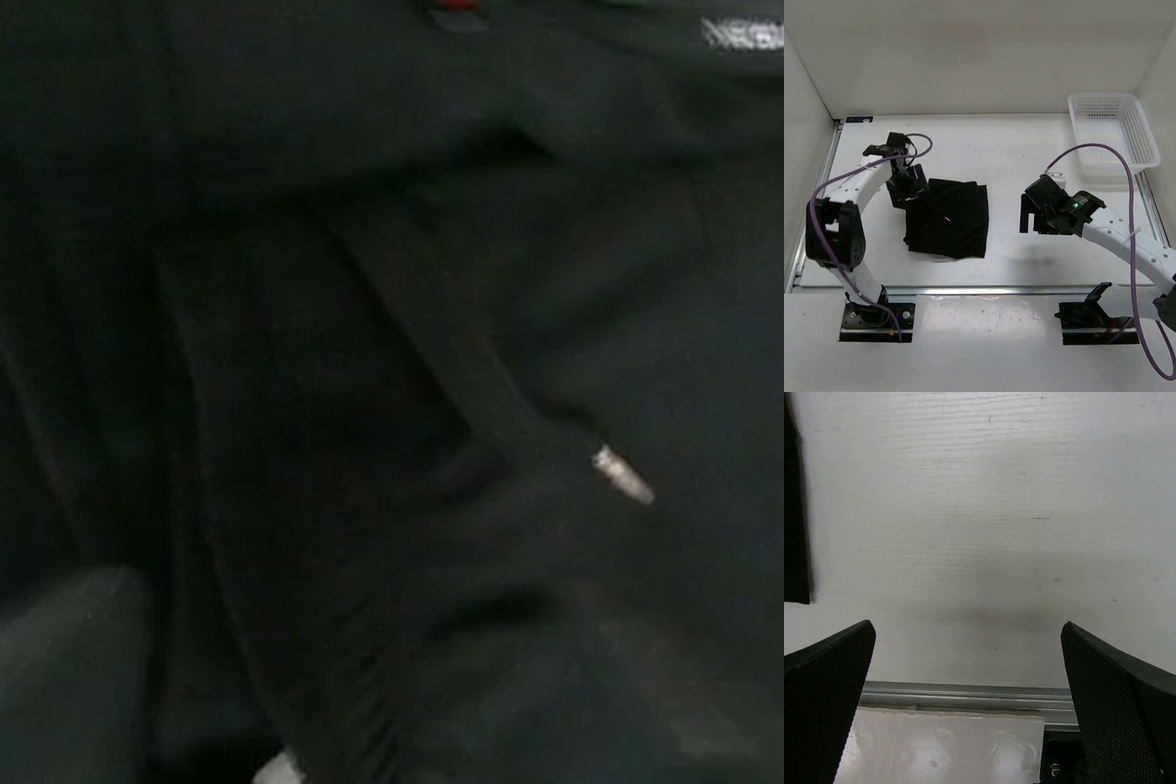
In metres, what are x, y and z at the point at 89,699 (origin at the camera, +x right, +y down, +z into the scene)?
(-0.033, 0.034, 0.116)

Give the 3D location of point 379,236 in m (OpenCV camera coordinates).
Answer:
(-0.002, -0.026, 0.188)

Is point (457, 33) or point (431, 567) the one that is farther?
point (431, 567)

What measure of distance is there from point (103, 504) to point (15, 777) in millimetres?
114

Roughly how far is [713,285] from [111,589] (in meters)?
0.125

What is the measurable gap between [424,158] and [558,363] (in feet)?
0.153

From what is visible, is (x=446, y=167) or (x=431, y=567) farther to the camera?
(x=431, y=567)

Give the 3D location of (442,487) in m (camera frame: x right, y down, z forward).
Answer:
(0.010, 0.019, 0.213)

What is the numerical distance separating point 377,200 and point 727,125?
0.204 feet

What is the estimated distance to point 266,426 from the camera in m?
0.197

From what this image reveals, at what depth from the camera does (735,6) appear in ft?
0.595

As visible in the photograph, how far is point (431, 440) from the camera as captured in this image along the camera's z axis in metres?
0.206

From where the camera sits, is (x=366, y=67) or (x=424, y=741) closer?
(x=366, y=67)

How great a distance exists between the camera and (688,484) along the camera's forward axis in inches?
9.37

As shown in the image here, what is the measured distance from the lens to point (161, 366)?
19.2 cm

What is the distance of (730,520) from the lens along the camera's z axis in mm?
247

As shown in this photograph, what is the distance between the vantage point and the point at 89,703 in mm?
116

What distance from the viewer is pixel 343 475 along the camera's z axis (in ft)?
0.676

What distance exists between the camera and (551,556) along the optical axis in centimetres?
23.6

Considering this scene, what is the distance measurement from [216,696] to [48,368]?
7.6cm
